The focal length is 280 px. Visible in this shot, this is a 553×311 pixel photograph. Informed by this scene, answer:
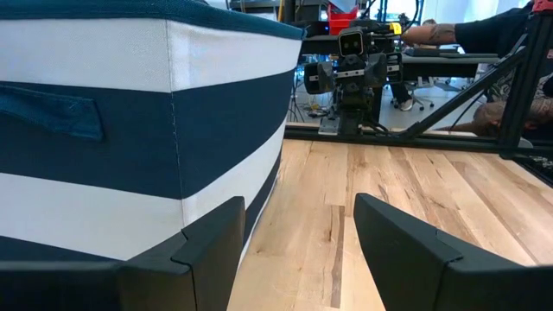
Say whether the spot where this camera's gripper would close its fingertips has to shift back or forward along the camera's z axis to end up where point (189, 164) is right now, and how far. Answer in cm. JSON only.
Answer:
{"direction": "forward", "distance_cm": 6.5}

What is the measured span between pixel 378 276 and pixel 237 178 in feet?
0.560

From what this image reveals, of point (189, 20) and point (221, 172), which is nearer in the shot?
point (189, 20)

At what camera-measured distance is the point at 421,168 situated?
21.10 inches

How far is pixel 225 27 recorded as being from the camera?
173mm

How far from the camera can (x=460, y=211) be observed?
403 millimetres

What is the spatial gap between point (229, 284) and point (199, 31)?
0.130m

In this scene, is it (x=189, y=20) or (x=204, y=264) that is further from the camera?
(x=189, y=20)

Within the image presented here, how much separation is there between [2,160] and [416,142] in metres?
0.690

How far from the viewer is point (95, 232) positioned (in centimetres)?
20.6

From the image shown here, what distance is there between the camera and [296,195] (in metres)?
0.453

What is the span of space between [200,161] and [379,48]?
0.484m

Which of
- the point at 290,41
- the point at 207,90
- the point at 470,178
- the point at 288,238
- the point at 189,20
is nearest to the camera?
the point at 189,20

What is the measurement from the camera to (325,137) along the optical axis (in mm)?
691

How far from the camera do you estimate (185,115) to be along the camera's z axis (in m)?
0.159

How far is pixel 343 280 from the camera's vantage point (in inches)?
11.62

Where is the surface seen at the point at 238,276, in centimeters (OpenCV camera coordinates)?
(-4.3, 12.8, 30.4)

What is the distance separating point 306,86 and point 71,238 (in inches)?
18.94

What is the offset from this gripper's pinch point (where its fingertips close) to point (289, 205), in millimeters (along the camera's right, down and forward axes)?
(7, 53, 320)

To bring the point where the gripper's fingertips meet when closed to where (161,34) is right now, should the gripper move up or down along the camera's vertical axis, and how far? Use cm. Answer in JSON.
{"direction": "up", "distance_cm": 7.9}

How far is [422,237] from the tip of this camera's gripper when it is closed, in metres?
0.048

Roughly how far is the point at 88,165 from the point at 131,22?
9.8 centimetres

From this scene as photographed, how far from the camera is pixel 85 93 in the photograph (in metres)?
0.154

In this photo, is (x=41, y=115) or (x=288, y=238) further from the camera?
(x=288, y=238)

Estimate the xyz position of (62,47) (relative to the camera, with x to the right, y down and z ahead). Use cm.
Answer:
(-11.3, -5.8, 14.4)

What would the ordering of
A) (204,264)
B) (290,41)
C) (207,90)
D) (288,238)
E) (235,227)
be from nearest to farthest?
(204,264) < (235,227) < (207,90) < (290,41) < (288,238)

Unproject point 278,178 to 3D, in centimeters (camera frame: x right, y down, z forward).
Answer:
(0.0, 3.6, 51.0)
